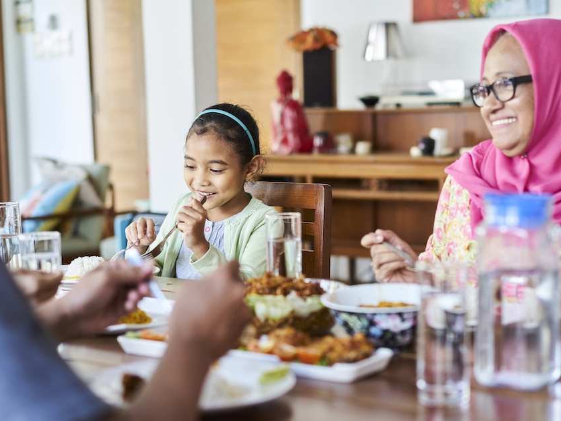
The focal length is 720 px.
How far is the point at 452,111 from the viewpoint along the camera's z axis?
14.1 feet

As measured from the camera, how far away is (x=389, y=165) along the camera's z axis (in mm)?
4179

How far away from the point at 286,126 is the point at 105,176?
114 centimetres

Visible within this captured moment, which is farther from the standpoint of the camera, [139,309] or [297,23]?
[297,23]

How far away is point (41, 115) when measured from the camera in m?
5.28

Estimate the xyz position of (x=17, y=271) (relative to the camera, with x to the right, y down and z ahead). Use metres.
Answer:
(-0.44, 0.10, 1.21)

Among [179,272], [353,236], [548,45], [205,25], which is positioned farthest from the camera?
[353,236]

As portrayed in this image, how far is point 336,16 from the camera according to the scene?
5073 millimetres

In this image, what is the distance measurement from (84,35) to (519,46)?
4035 millimetres

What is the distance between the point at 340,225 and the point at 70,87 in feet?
7.15

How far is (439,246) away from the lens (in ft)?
5.64

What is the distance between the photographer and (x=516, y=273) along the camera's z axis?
85 centimetres

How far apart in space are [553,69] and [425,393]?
0.95 meters

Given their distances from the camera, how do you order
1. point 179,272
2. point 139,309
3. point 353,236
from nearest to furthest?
point 139,309, point 179,272, point 353,236

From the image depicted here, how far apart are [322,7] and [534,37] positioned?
147 inches

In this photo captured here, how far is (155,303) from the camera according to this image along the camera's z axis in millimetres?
1366

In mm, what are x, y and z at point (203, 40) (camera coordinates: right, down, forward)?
(-373, -822, 3481)

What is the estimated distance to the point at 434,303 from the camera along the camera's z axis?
826mm

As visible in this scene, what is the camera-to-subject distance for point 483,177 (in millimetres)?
1681

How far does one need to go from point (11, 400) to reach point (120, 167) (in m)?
4.84

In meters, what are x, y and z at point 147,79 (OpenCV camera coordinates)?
(-0.66, -0.65, 3.57)

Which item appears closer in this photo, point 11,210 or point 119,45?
point 11,210

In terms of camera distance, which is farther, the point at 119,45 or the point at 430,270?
the point at 119,45
